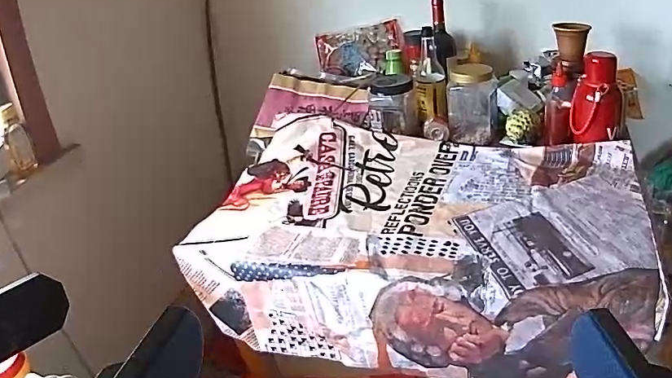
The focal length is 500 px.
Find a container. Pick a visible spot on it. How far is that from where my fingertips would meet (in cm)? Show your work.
Where the fingertips would meet: at (386, 320), depth ≈ 12.9 cm
Container: at (390, 116), depth ≈ 100.7 cm
Forward = object depth - fingertip depth = 100.7 - 12.9 = 87.8 cm
Right of the fingertips ≈ 1.5 cm
Down from the fingertips ≈ -17.0 cm
Straight-line distance = √(forward² + right² + down²) = √(87.8² + 1.5² + (-17.0)²) = 89.4 cm
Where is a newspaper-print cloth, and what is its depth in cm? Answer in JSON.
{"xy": [358, 248], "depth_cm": 75.2}
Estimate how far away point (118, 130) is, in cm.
113.3
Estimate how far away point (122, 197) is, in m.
1.157
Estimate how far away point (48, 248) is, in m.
0.924
